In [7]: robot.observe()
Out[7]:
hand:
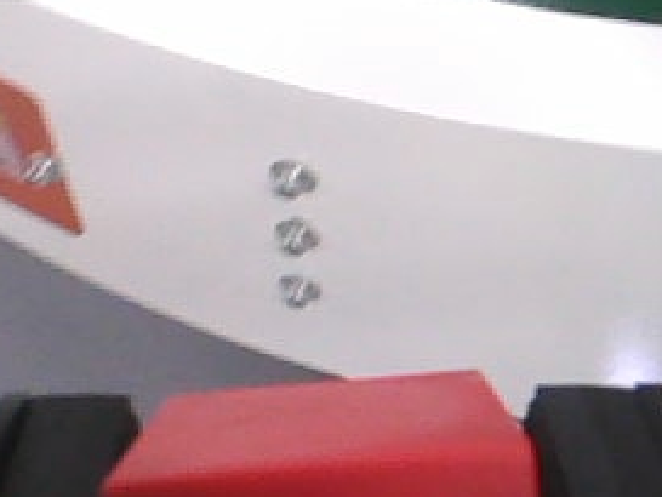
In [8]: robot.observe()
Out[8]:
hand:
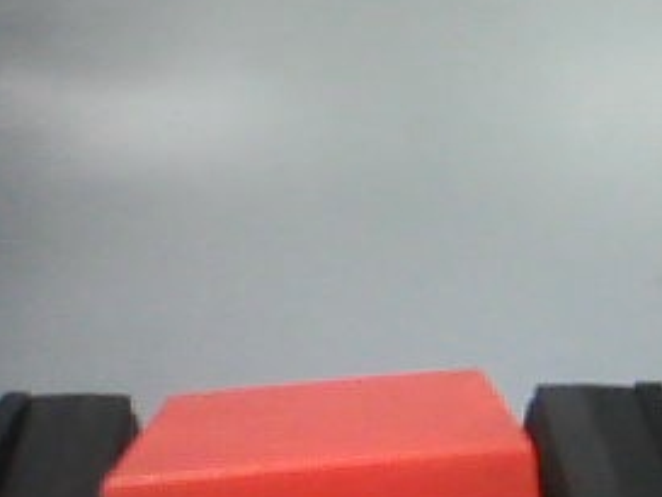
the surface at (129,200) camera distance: 1361 millimetres
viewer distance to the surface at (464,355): 1253 millimetres
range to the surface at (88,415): 117 millimetres
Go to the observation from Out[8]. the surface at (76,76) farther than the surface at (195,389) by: 228 millimetres
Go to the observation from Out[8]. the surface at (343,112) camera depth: 1423 millimetres
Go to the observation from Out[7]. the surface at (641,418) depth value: 104 millimetres
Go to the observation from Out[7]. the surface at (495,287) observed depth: 487 millimetres
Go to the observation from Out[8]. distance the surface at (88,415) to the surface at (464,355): 1152 millimetres
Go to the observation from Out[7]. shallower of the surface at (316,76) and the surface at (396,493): The surface at (396,493)
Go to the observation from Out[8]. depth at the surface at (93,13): 1521 millimetres
